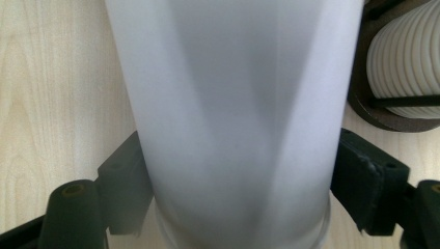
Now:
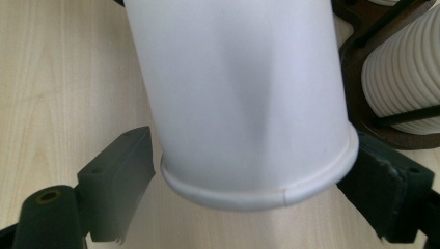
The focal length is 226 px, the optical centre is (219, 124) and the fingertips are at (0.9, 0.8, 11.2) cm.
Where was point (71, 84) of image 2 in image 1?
[48, 26]
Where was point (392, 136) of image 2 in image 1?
[384, 117]
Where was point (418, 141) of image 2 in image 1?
[406, 124]
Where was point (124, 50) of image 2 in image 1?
out of view
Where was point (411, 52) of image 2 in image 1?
[429, 34]
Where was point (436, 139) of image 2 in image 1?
[423, 124]
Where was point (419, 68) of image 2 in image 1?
[432, 55]
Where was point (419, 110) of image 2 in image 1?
[419, 97]
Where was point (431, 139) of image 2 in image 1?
[418, 123]
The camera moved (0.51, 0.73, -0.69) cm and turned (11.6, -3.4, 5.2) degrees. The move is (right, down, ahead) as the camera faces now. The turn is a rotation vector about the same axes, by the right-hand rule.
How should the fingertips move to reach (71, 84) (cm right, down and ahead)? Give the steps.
Match in image 1: (48, 26)
Lens distortion: small
With the camera's turn undone = (48, 26) rotated by (-11.6, 3.4, -5.2) degrees = (71, 93)
Disparity in y = 93 - 84 = 9 px, too small to triangulate
Depth by eye: about 17.4 cm
Right of the camera = (x - centre x) * depth / focal length = (71 - 219) * 17.4 / 226 = -11.4 cm
Down from the camera = (y - centre y) * depth / focal length = (84 - 124) * 17.4 / 226 = -3.1 cm
From the fingertips = (right, down, depth) - fingertips = (-11.4, -3.1, 17.4) - (0.9, 0.8, 11.2) = (-12.3, -3.9, 6.2) cm
Between the fingers? no
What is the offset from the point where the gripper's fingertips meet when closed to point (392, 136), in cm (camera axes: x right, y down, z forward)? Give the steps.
Match in image 1: (384, 117)
Lens distortion: small
With the camera's turn undone = (384, 117) rotated by (-11.6, 3.4, -5.2) degrees = (408, 147)
Disparity in x = 408 - 392 = 16 px
Pixels from centre = 408 - 219 = 189 px
Depth = (focal length * move right - pixels from centre * move ahead) / disparity = (226 * 0.51 - 189 * (-0.69)) / 16 = (115.26 - (-130.41)) / 16 = 245.67 / 16 = 15.4 cm
Right of the camera: about 12.0 cm
Down from the camera: about 0.8 cm
From the fingertips = (right, down, depth) - fingertips = (12.0, 0.8, 15.4) - (0.9, 0.8, 11.2) = (11.1, 0.0, 4.2) cm
Between the fingers? no
